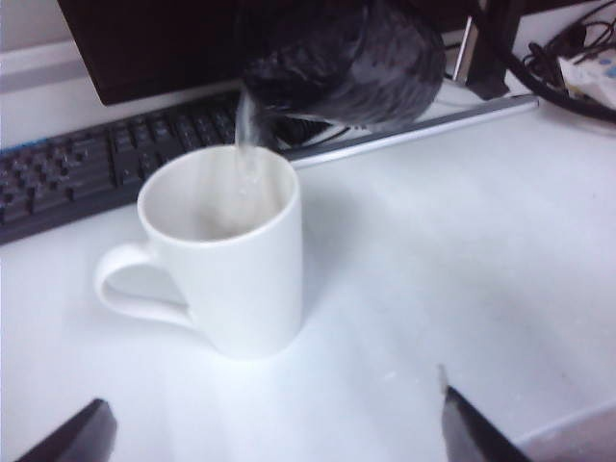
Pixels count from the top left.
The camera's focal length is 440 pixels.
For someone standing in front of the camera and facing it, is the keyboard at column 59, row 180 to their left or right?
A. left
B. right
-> B
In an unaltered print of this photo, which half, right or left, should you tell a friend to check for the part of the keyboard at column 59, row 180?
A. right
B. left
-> B
